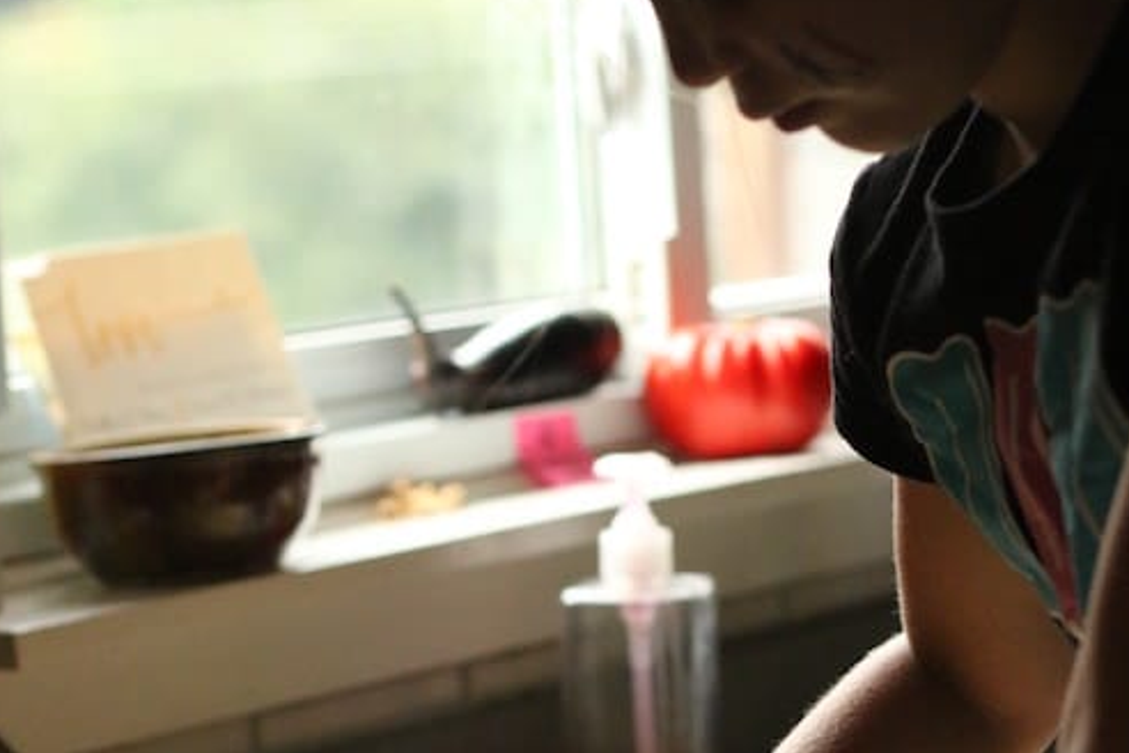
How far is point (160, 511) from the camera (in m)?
1.53
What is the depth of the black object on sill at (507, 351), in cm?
193.2
